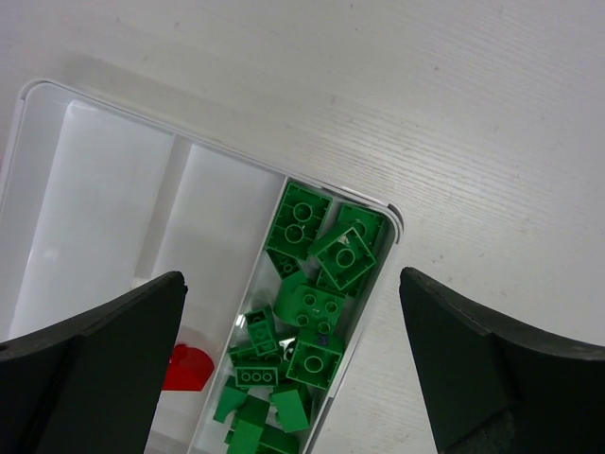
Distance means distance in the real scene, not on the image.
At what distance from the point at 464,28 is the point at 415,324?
0.769ft

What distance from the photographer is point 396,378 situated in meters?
0.301

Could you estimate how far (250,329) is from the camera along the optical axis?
27.1 centimetres

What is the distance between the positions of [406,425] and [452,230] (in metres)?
0.165

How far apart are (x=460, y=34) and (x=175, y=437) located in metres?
0.389

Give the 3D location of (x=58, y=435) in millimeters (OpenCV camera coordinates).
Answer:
(-49, 41, 74)

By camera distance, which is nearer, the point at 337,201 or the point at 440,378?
the point at 440,378

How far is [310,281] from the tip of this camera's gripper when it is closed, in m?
0.127

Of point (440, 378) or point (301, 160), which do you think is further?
point (301, 160)

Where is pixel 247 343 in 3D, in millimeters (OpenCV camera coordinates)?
(-45, 89, 292)

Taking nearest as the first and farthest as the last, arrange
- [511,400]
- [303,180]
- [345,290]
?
[511,400]
[303,180]
[345,290]

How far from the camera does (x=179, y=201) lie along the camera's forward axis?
285 mm

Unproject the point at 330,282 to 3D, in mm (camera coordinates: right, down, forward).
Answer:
(19, 38, 269)

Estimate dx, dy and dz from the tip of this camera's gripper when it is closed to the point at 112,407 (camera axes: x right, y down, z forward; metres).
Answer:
(-0.043, 0.026, -0.056)

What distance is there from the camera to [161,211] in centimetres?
28.7

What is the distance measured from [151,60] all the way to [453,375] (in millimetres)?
290

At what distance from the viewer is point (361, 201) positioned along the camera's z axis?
0.241m

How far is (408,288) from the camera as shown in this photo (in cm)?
13.5

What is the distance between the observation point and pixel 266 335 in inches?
10.63

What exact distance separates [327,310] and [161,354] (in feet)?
0.514

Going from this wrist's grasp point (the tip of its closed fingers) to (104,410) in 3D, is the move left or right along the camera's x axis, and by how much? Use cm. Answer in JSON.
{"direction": "left", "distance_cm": 4.3}

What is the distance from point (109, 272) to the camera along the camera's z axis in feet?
0.977

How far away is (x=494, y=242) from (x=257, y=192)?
0.602ft

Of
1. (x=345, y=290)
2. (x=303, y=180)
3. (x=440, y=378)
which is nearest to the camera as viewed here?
(x=440, y=378)

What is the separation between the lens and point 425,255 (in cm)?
28.6

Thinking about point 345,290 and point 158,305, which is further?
point 345,290

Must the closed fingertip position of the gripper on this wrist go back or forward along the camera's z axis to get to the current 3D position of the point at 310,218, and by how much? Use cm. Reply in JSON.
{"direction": "forward", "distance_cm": 11.1}
